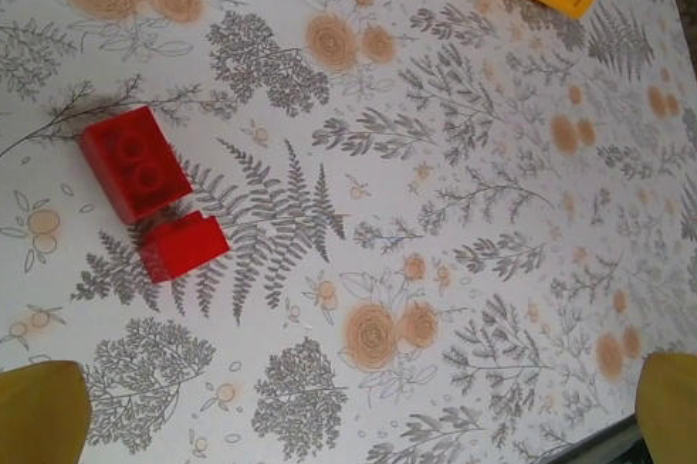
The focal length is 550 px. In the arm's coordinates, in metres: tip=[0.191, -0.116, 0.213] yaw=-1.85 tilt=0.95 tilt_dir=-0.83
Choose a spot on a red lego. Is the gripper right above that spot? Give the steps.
Red lego: pixel (129, 156)
Where the gripper would land: (99, 369)
Error right in the image ≈ -0.004 m
Error up in the image ≈ 0.095 m
Image right, in the arm's axes = (cos(yaw), sin(yaw)) = (cos(-1.85), sin(-1.85)) = (-0.276, -0.961)
Image up, in the arm's axes = (-sin(yaw), cos(yaw)) = (0.961, -0.276)
Move = error right × image right + error up × image up = -0.004 × (-0.276, -0.961) + 0.095 × (0.961, -0.276) = (0.092, -0.022) m
Target = tip + move = (0.191, -0.116) + (0.092, -0.022) = (0.283, -0.138) m
Distance to move = √(0.092² + (-0.022)²) = 0.095 m
Lined up (within 0.02 m)? 0.095 ≥ 0.02, so no
